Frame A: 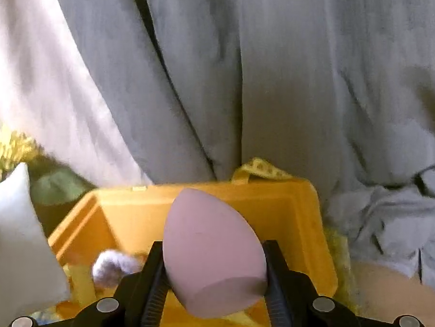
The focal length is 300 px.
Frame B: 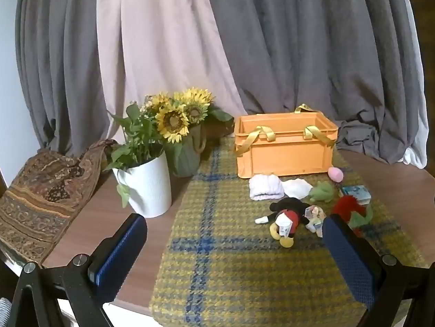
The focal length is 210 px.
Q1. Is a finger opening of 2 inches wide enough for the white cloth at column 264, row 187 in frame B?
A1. no

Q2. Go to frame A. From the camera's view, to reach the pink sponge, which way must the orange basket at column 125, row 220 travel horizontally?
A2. right

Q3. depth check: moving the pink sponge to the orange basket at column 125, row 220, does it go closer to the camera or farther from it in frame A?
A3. farther

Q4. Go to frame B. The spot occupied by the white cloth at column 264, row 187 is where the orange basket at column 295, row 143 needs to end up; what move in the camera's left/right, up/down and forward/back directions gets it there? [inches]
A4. left: 3.7 inches, down: 4.3 inches and back: 2.2 inches

